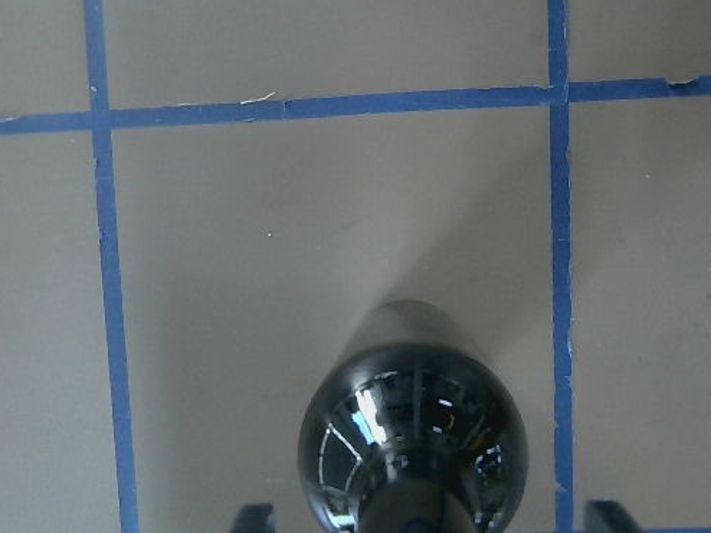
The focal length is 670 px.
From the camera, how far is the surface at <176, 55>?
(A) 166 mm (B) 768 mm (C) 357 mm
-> (C)
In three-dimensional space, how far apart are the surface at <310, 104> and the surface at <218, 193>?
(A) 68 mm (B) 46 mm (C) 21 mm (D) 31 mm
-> (A)
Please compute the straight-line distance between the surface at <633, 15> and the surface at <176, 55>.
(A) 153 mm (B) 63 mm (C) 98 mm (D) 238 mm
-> (D)
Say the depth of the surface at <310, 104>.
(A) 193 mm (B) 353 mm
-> (B)
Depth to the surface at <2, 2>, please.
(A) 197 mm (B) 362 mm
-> (B)
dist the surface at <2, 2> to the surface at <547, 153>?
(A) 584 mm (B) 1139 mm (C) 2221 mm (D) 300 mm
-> (D)
